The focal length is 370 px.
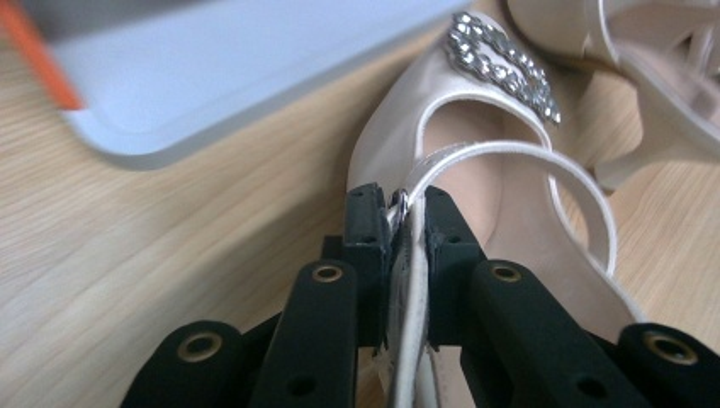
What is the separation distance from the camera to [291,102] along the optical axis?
0.176 m

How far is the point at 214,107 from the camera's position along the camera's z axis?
0.524ft

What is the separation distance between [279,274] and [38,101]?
0.119 m

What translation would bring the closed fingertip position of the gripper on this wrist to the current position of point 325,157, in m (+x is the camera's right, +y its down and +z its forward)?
(-0.026, -0.029, 0.057)

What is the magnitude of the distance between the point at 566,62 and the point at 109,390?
28.5 cm

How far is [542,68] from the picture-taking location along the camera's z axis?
9.51 inches

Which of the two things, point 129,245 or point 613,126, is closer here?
point 129,245

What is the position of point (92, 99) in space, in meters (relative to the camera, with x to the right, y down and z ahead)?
(-0.106, -0.042, 0.145)

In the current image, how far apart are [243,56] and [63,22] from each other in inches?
2.89

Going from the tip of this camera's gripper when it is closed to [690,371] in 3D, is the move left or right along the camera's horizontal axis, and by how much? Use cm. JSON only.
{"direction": "right", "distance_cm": 3.8}

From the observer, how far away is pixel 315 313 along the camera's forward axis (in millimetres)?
62

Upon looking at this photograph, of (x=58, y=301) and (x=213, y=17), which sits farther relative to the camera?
(x=213, y=17)

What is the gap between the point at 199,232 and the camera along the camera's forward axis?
14.3 centimetres

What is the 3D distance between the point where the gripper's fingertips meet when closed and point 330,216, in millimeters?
51

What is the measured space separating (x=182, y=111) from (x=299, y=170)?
0.181 feet

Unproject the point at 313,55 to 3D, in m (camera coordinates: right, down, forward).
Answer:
(-0.024, -0.076, 0.187)

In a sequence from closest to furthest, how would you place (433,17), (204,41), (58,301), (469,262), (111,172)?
1. (469,262)
2. (58,301)
3. (111,172)
4. (204,41)
5. (433,17)

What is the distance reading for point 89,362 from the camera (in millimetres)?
118

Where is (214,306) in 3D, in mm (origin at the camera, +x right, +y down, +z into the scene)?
(-53, 37, 134)

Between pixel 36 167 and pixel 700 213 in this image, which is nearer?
pixel 36 167

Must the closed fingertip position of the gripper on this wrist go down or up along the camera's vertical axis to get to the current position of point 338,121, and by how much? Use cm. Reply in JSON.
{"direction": "up", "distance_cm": 4.8}

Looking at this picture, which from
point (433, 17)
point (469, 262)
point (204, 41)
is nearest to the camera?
point (469, 262)

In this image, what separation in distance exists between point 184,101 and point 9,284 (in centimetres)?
8.9

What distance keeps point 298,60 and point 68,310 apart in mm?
140

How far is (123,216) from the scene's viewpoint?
138 mm

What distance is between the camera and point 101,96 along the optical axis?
148mm

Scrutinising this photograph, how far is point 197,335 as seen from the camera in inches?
2.38
